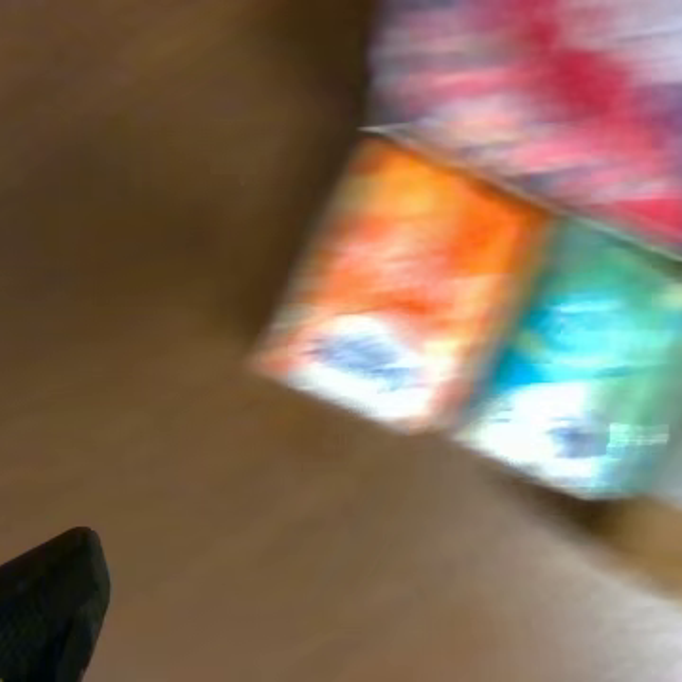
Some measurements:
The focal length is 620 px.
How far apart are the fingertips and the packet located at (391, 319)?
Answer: 93 mm
